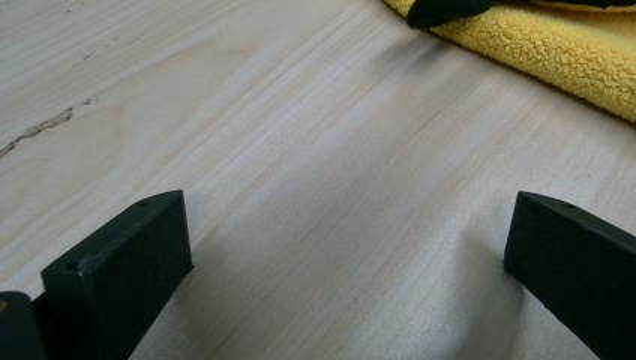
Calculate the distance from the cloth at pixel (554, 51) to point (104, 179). Close to 6.6 in.
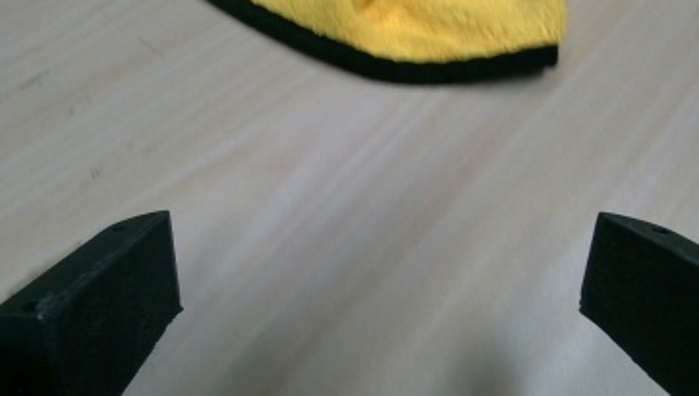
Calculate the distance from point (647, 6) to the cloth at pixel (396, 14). Close to 4.8 in.
